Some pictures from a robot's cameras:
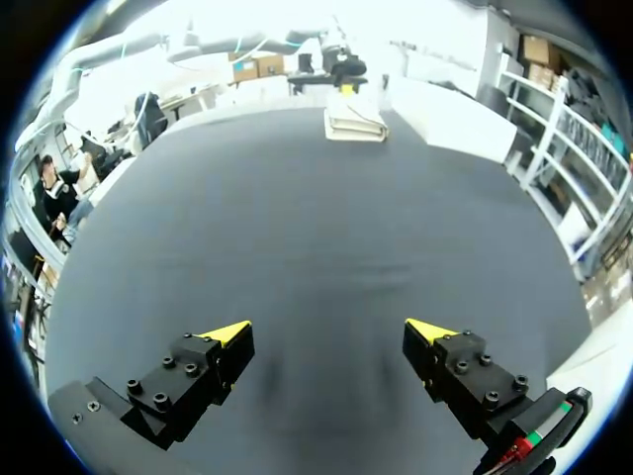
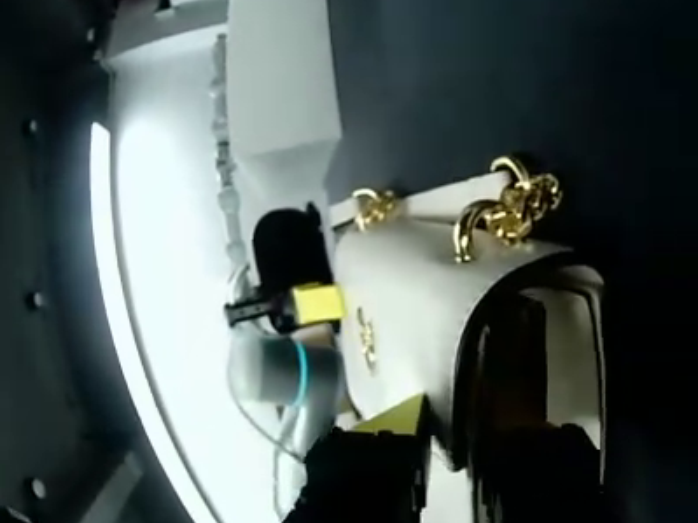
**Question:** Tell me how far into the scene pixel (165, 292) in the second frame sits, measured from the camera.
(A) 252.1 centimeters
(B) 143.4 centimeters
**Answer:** A

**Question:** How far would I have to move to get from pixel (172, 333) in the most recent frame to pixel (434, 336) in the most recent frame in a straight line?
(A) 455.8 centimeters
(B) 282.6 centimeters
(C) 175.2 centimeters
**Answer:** B

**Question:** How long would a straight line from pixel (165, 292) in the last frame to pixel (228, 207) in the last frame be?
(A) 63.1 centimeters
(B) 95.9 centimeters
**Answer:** B

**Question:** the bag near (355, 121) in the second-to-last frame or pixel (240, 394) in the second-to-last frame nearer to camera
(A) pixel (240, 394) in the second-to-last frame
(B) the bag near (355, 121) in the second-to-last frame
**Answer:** A

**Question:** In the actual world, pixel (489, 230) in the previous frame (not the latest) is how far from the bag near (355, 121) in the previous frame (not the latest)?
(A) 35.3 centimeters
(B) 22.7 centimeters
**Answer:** A

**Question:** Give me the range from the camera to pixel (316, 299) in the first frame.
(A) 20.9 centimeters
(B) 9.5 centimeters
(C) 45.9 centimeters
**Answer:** A

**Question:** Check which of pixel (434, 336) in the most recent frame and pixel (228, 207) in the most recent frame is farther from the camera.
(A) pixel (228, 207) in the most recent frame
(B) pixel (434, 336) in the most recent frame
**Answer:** A

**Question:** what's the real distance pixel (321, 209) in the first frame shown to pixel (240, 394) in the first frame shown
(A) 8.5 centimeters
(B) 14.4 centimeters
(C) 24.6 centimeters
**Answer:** C

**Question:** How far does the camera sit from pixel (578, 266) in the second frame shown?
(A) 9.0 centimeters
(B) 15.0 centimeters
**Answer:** A

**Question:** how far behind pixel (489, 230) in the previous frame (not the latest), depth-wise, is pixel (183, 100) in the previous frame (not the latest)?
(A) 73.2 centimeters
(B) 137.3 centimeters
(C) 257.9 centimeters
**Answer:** B

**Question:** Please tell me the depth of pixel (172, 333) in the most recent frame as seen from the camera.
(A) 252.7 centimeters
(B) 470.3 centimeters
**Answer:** A

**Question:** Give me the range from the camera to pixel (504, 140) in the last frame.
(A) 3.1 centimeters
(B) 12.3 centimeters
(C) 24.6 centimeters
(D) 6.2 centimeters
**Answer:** B

